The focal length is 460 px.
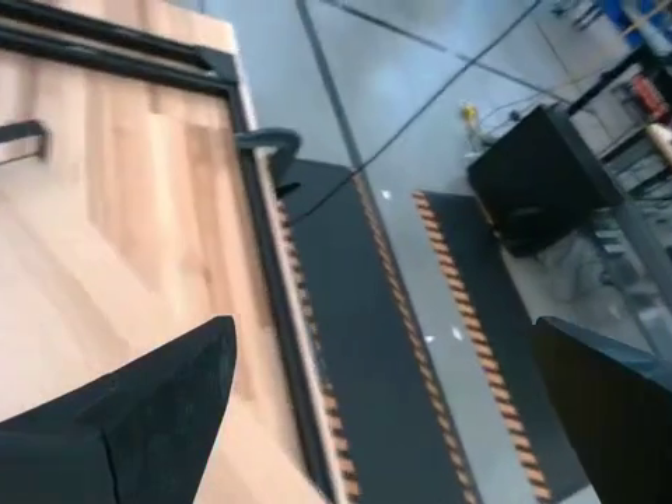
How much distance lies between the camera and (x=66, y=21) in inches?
22.53

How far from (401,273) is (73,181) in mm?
1566

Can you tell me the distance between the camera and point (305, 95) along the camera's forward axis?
2.245m

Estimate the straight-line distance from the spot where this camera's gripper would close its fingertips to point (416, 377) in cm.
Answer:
168.1

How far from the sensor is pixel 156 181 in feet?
1.769

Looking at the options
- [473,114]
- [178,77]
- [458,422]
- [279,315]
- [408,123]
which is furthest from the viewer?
[473,114]

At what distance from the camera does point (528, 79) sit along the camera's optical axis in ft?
12.403

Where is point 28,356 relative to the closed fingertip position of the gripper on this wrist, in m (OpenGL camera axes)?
(-0.190, -0.041, -0.154)

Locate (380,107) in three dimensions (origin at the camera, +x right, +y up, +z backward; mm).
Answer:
(251, 813, -2546)

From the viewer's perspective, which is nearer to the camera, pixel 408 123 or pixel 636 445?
pixel 636 445

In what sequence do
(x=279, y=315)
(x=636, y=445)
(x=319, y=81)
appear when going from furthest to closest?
(x=319, y=81)
(x=279, y=315)
(x=636, y=445)

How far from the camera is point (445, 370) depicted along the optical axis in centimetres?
179.6

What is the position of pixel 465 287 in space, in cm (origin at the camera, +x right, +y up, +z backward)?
(60.9, -16.8, -210.9)

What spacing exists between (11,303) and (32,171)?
9.9 centimetres

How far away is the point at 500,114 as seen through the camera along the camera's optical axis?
3.300m

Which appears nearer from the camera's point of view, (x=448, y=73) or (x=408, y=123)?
(x=408, y=123)

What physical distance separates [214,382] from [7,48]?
61.1 cm

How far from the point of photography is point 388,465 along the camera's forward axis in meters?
1.461

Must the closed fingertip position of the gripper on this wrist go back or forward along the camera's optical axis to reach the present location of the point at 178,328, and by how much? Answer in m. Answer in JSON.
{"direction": "forward", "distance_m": 0.208}

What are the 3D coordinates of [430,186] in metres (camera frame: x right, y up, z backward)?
(0.502, 0.343, -2.390)

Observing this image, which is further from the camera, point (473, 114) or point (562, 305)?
point (473, 114)

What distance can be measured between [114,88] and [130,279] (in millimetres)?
369

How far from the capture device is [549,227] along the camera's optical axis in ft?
7.380

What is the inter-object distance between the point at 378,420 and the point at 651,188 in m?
2.092

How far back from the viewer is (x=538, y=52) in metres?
4.244

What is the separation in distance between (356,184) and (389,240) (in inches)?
12.11

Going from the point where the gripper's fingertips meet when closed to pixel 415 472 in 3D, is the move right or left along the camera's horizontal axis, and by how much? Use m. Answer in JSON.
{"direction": "right", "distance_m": 0.252}
